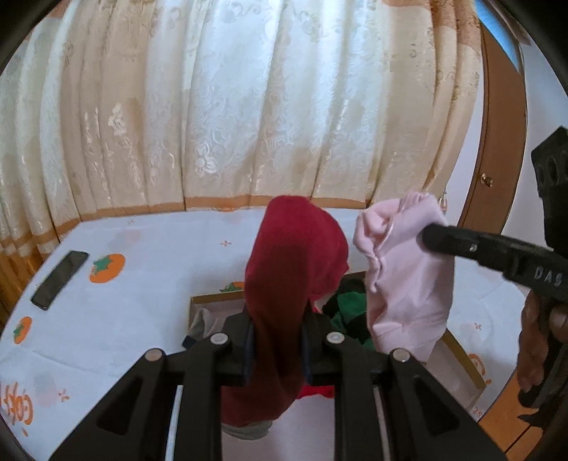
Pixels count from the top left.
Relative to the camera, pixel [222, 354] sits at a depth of 0.07 m.
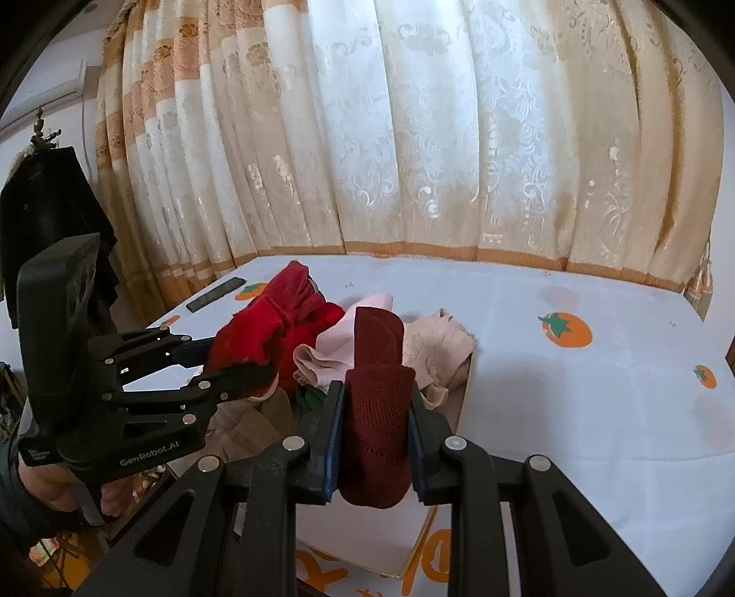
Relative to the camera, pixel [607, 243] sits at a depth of 0.37 m.
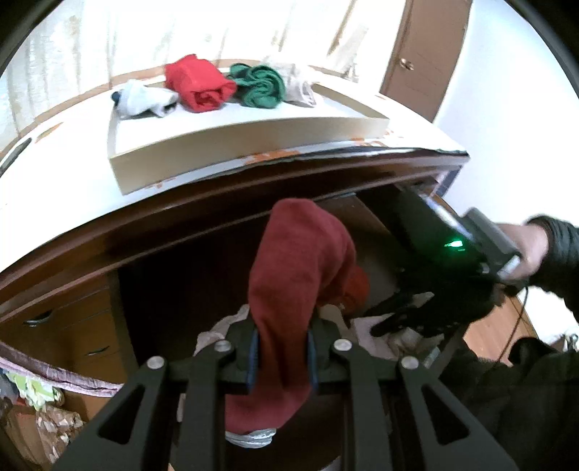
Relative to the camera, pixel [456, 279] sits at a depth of 0.12 m.
